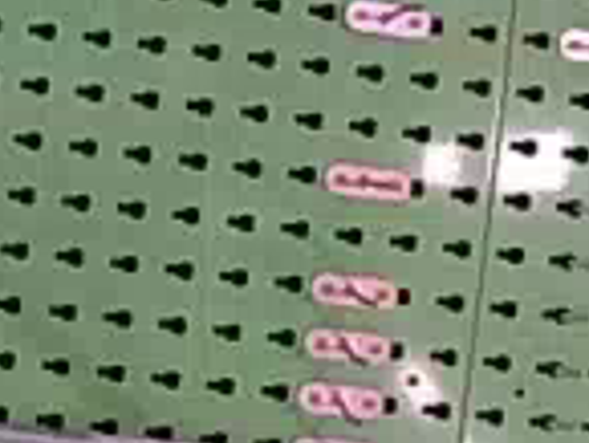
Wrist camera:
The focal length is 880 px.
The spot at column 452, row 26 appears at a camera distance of 80.0 cm.
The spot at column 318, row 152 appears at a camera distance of 79.9 cm.
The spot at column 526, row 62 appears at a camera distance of 80.7 cm.
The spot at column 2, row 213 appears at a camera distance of 78.2 cm.
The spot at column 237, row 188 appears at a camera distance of 79.5 cm.
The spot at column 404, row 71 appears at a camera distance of 79.9 cm.
